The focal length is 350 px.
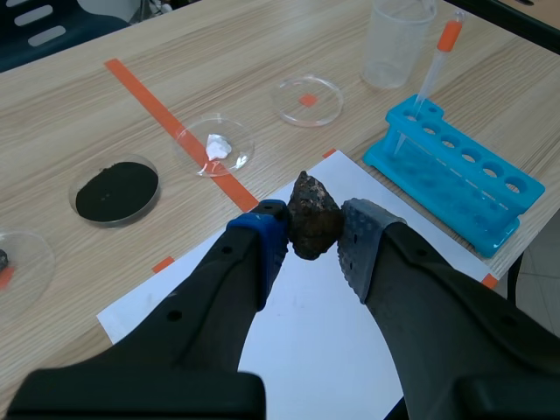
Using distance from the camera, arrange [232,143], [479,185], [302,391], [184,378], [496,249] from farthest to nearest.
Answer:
[232,143], [496,249], [479,185], [302,391], [184,378]

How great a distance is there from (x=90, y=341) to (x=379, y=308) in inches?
9.72

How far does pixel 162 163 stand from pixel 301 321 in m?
0.221

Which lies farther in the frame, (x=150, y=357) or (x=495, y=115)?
(x=495, y=115)

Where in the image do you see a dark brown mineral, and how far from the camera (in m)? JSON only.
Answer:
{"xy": [313, 214], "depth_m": 0.131}

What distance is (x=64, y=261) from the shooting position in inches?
11.90

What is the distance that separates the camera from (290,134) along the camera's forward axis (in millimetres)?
402

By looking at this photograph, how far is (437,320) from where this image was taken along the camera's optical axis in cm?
8.8

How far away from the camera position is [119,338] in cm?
27.0

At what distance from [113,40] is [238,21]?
186 mm

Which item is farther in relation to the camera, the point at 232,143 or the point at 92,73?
the point at 92,73

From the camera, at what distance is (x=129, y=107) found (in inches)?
16.29

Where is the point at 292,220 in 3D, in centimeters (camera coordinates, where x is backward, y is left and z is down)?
(-13.6, -0.4, 0.1)

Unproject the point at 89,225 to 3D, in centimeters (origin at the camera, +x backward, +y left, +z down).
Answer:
(-32.3, 18.2, 0.8)

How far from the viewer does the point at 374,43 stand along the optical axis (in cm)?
41.6

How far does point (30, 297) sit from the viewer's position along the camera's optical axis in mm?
283

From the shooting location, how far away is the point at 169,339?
0.071m

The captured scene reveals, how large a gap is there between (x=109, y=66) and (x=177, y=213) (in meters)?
0.262
